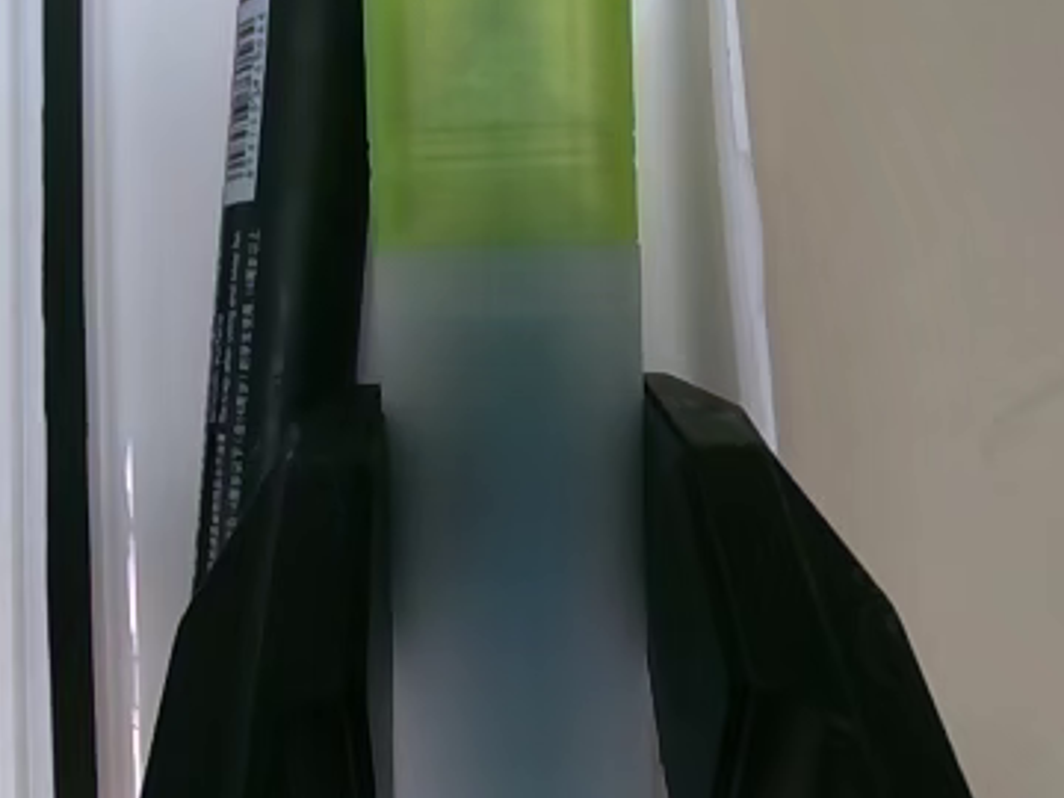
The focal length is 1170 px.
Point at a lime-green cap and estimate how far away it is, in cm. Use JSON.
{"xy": [500, 57], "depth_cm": 11.0}
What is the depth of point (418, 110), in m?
0.11
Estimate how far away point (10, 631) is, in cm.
14.4
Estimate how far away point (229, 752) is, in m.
0.07
